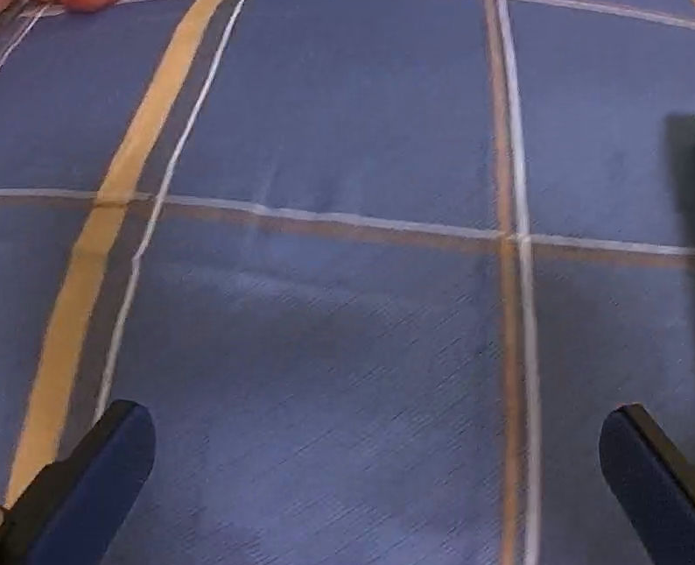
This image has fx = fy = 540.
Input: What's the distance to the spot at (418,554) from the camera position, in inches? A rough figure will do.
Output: Roughly 8in.
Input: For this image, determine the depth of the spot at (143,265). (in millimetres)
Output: It's roughly 277mm from the lens.
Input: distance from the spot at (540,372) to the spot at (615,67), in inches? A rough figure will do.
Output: roughly 9in
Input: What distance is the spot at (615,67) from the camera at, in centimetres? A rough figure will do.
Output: Estimated at 32cm.
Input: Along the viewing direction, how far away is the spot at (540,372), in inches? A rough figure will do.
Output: Estimated at 9in.
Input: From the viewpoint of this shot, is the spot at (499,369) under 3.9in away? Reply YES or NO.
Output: NO
